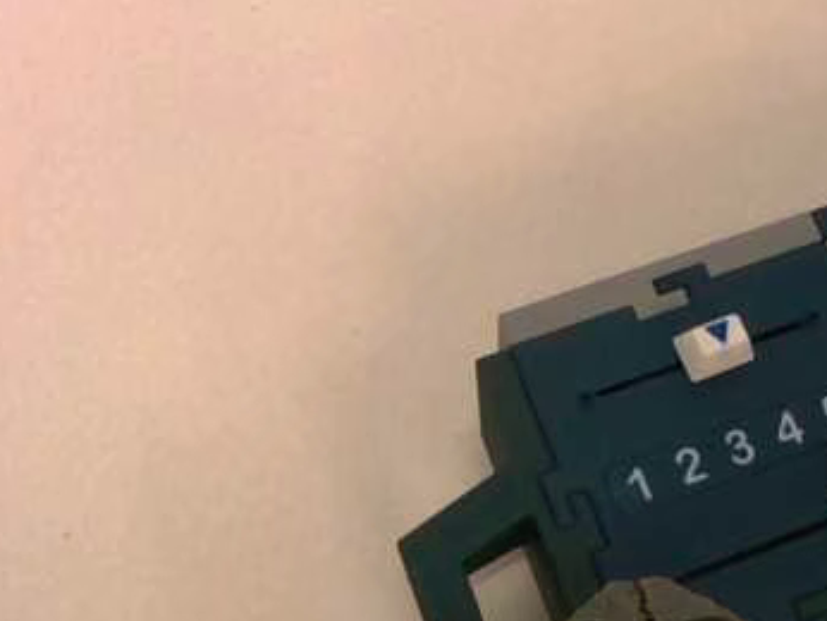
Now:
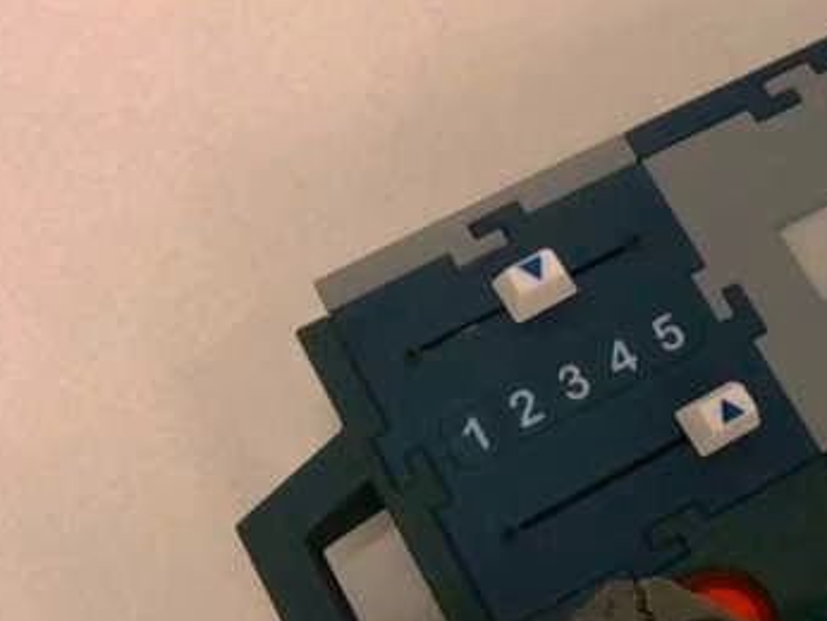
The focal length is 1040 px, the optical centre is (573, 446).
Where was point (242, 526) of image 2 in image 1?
[404, 542]
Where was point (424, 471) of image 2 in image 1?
[585, 514]
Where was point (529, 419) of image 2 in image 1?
[693, 477]
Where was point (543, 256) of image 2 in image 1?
[730, 321]
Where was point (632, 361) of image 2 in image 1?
[798, 434]
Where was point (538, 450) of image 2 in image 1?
[699, 508]
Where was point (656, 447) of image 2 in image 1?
[813, 522]
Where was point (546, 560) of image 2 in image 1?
hidden
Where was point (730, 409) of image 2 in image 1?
out of view
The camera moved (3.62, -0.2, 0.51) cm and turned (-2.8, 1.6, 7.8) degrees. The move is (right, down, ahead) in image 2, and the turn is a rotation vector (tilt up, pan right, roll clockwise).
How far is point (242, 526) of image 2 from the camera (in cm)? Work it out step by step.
Same point in image 1: (404, 542)
Lens distortion: small
Corrected for the turn = (404, 542) rotated by (2.8, -1.6, -7.8) degrees = (386, 515)
Parallax in x = 386 - 242 = 144 px
Pixels from centre = 386 - 573 = -187 px
Depth = (focal length · move right - pixels from centre · move ahead) / parallax = (1040 · 3.62 - (-187) · 0.51) / 144 = (3764.8 - (-95.37)) / 144 = 3860.17 / 144 = 26.8 cm
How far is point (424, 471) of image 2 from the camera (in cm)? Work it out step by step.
Same point in image 1: (585, 514)
Lens distortion: small
Corrected for the turn = (585, 514) rotated by (2.8, -1.6, -7.8) degrees = (562, 463)
Parallax in x = 562 - 424 = 138 px
Pixels from centre = 562 - 573 = -11 px
Depth = (focal length · move right - pixels from centre · move ahead) / parallax = (1040 · 3.62 - (-11) · 0.51) / 138 = (3764.8 - (-5.61)) / 138 = 3770.41 / 138 = 27.3 cm
